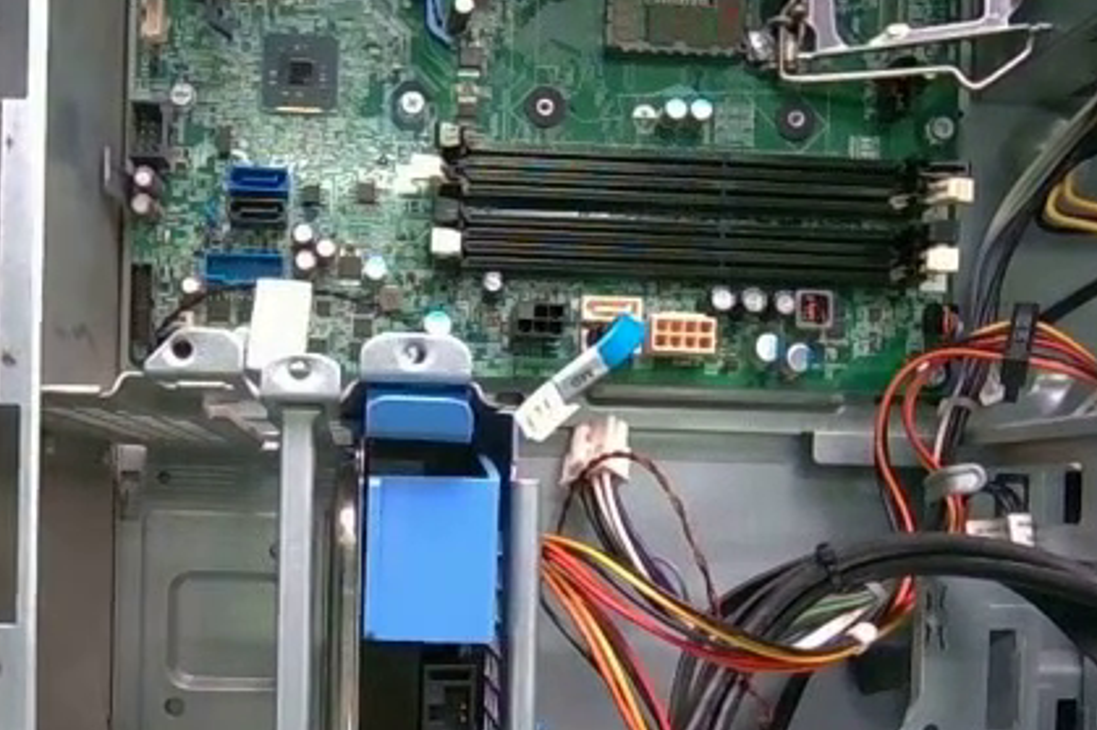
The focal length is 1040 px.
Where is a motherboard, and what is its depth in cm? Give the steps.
Location: (483, 111)
Edges: (131, 120), (956, 141)
Apparent size = sqrt((956 - 131)^2 + (141 - 120)^2) = 825 px
Physical size ≈ 24.3 cm
Distance = focal length * physical size / apparent size = 1040 * 24.3 / 825 = 30.6 cm
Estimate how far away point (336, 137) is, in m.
0.300
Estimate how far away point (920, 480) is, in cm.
31.2
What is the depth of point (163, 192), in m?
0.298
